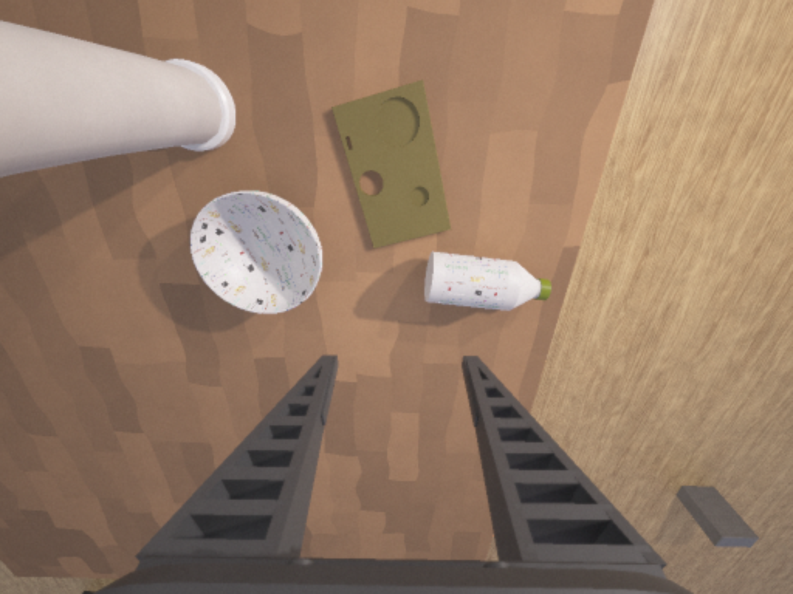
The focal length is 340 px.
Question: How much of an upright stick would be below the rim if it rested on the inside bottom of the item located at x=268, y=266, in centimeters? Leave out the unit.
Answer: 6

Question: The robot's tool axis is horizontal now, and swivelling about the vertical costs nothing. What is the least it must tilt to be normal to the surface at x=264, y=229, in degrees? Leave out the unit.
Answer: 89

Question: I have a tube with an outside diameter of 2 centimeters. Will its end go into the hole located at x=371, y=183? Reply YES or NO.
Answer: YES

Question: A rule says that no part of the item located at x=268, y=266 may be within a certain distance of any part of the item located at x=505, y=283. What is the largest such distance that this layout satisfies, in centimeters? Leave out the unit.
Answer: 14

